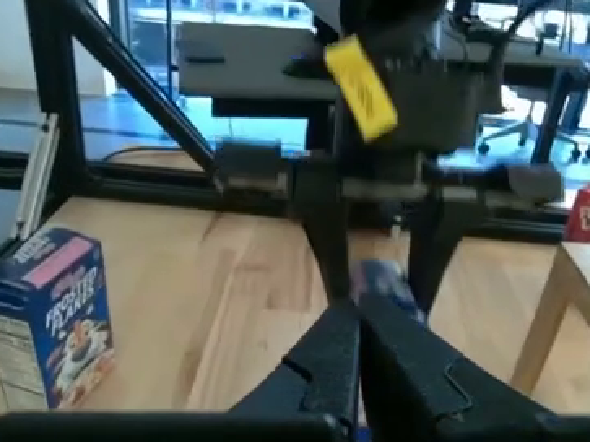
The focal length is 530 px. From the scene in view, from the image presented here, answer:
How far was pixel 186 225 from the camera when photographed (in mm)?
639

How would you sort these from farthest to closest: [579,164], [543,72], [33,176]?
[579,164]
[543,72]
[33,176]

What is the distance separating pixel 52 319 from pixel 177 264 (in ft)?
0.748

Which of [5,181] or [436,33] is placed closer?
[436,33]

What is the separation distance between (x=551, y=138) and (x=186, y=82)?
2165 mm

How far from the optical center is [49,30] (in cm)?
57.7

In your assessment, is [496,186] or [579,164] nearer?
[496,186]

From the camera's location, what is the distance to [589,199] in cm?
52.7

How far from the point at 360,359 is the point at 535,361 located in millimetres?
330

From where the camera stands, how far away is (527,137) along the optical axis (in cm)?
330.2

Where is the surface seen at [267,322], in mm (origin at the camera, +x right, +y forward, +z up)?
(-25, 499, -96)

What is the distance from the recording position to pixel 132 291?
522mm

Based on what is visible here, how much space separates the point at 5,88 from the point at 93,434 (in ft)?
13.755

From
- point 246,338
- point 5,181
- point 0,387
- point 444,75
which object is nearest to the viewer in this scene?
point 444,75

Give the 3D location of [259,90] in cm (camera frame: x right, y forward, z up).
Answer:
(-6.3, 94.3, 23.4)

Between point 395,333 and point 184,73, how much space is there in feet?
3.213

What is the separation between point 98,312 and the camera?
39.3 cm

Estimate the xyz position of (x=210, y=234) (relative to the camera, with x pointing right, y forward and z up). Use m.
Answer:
(-0.099, 0.625, -0.016)

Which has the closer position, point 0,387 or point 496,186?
point 496,186

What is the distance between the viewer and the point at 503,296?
1.839 feet

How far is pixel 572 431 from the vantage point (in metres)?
0.034

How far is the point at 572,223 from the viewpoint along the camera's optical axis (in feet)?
1.781

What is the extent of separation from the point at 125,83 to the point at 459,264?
438 mm
